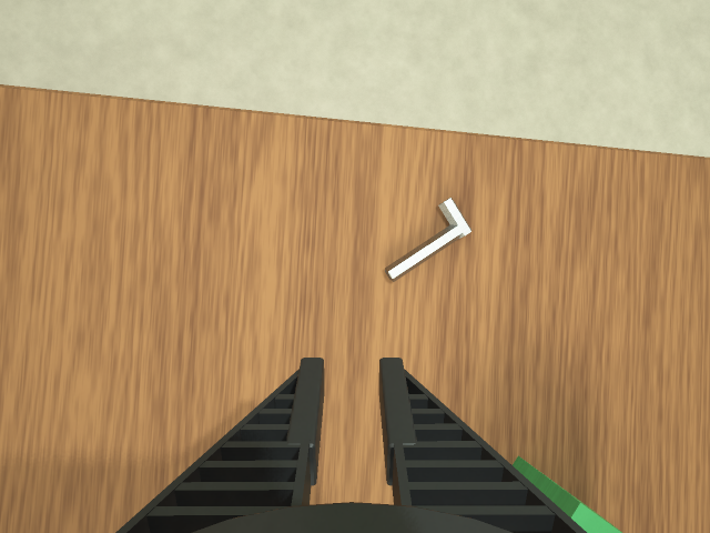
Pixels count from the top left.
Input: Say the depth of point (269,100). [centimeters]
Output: 113 centimeters
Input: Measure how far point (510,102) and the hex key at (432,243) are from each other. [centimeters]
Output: 114 centimeters
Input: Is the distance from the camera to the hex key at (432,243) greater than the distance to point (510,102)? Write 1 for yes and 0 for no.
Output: 0
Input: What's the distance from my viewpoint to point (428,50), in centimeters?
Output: 119 centimeters
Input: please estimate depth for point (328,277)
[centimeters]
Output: 22 centimeters
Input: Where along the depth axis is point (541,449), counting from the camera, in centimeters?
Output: 24 centimeters
